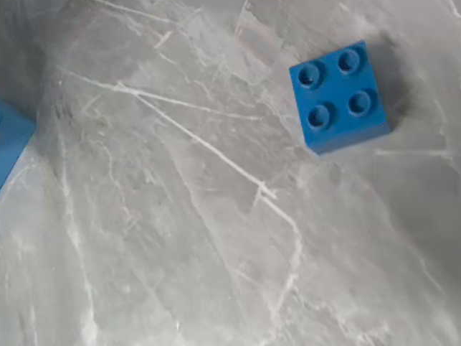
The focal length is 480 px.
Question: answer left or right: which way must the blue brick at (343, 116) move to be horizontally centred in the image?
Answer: left

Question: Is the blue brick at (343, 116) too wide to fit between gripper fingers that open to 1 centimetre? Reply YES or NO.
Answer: YES

